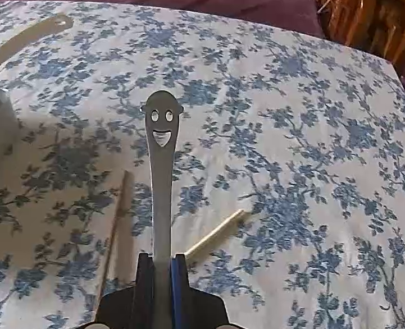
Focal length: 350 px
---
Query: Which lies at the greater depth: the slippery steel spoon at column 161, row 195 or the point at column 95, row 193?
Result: The point at column 95, row 193 is the more distant one.
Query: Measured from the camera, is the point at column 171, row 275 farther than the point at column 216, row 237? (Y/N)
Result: N
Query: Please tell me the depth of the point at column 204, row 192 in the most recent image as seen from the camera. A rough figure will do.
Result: 35 cm.
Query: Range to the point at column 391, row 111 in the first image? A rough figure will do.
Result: It's 50 cm away.
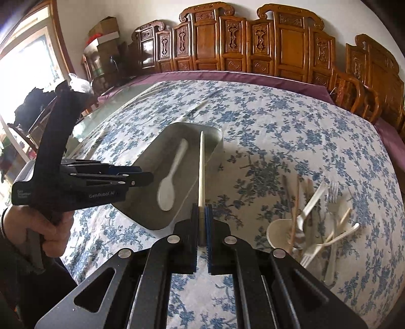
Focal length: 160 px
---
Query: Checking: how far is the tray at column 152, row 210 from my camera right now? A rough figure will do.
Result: 25 cm or so.
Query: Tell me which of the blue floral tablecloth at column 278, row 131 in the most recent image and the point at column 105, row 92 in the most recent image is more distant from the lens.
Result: I think the point at column 105, row 92 in the most recent image.
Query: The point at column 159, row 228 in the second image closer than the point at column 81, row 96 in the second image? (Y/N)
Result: N
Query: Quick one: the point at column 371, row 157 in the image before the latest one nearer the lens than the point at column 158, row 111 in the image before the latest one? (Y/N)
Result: N
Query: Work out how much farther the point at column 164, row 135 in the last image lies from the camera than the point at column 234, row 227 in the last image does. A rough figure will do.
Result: 9 cm behind.
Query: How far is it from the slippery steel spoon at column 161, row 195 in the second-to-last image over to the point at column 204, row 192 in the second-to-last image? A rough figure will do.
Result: approx 20 cm
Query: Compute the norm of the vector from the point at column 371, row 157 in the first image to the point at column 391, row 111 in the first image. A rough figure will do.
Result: Around 14 cm.
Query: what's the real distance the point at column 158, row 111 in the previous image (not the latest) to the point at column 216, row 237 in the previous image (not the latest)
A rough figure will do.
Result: 17 cm or so.
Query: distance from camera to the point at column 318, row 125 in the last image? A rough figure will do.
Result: Its depth is about 34 cm.
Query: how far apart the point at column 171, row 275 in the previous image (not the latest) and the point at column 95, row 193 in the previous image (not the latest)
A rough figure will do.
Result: Looks like 24 cm.
